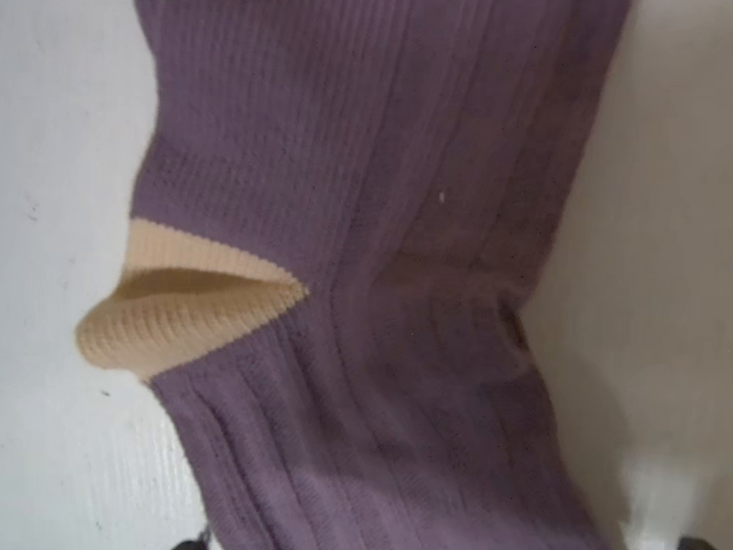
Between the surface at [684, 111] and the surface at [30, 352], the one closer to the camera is the surface at [684, 111].
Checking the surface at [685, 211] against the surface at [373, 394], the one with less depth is the surface at [685, 211].
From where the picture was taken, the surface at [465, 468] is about 4.0 in away.
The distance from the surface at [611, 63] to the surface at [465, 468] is 3.3 in.
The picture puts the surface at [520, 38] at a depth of 3.2 in.
